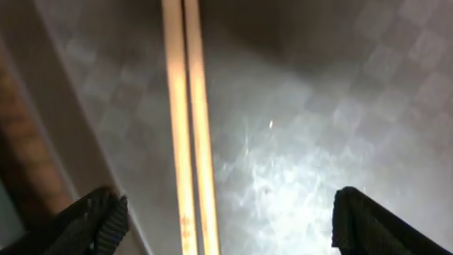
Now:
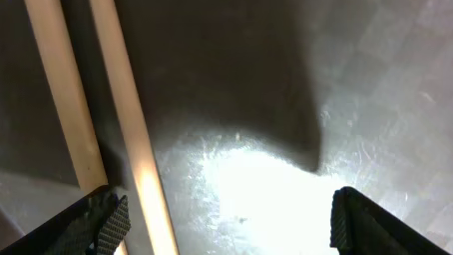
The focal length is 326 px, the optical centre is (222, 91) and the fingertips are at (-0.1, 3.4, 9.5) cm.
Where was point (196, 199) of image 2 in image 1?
[236, 169]
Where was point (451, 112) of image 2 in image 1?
[435, 127]
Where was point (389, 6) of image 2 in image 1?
[386, 43]
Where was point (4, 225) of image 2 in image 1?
[103, 167]
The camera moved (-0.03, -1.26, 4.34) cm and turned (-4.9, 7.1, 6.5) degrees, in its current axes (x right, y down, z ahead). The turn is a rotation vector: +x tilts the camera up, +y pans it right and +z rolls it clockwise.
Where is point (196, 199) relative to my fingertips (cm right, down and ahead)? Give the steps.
Match in image 1: (236, 169)
Lens distortion: small
With the camera's turn undone = (236, 169) rotated by (4.9, -7.1, -6.5) degrees = (203, 140)
Parallax in y = 140 - 199 = -59 px
Pixels from centre = 140 - 91 = 49 px
Depth = (focal length · move down - pixels from centre · move ahead) / parallax = (326 · (-1.26) - 49 · 4.34) / (-59) = (-410.76 - 212.66) / (-59) = -623.42 / (-59) = 10.6 cm
Right of the camera = (x - centre x) · depth / focal length = (196 - 222) · 10.6 / 326 = -0.8 cm
Down from the camera = (y - centre y) · depth / focal length = (199 - 91) · 10.6 / 326 = 3.5 cm
From the fingertips = (right, down, depth) - fingertips = (-0.8, 3.5, 10.6) - (-0.1, 3.4, 9.5) = (-0.7, 0.1, 1.1) cm
Between the fingers? maybe
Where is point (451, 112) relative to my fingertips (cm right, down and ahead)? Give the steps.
Match in image 1: (435, 127)
Lens distortion: small
With the camera's turn undone = (435, 127) rotated by (4.9, -7.1, -6.5) degrees = (382, 77)
Parallax in x = 382 - 451 = -69 px
Pixels from centre = 382 - 222 = 160 px
Depth = (focal length · move right - pixels from centre · move ahead) / parallax = (326 · (-0.03) - 160 · 4.34) / (-69) = (-9.78 - 694.4) / (-69) = -704.18 / (-69) = 10.2 cm
Right of the camera = (x - centre x) · depth / focal length = (451 - 222) · 10.2 / 326 = 7.2 cm
Down from the camera = (y - centre y) · depth / focal length = (112 - 91) · 10.2 / 326 = 0.7 cm
From the fingertips = (right, down, depth) - fingertips = (7.2, 0.7, 10.2) - (-0.1, 3.4, 9.5) = (7.3, -2.7, 0.7) cm
Between the fingers? no
